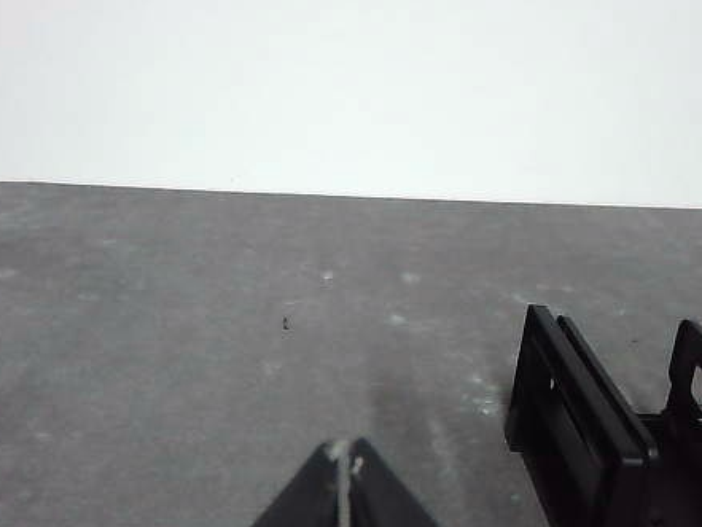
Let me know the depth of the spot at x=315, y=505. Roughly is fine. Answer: 10 cm
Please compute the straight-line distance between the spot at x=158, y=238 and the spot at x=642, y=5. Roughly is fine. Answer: 49 cm
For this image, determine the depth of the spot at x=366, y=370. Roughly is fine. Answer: 43 cm
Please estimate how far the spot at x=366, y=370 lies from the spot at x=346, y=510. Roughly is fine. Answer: 22 cm
